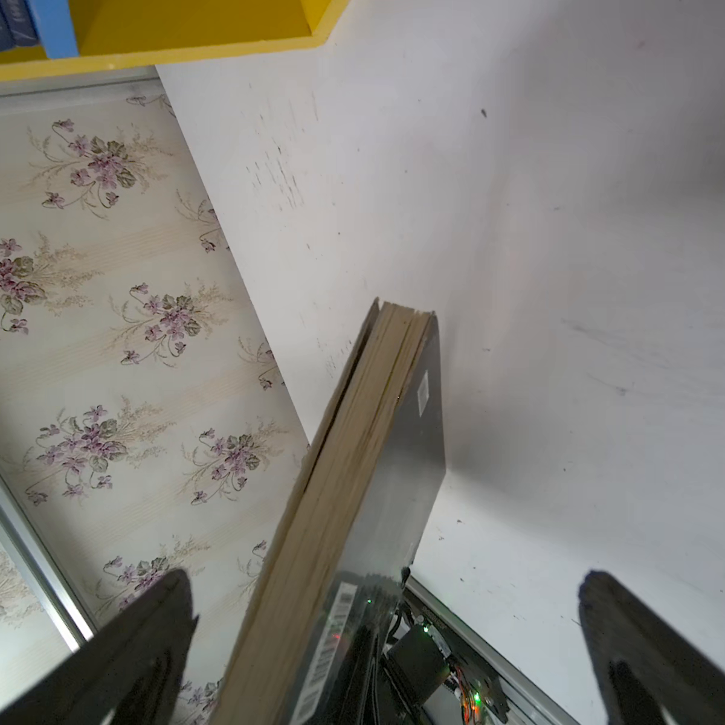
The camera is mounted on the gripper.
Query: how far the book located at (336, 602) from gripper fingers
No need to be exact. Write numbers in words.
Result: four centimetres
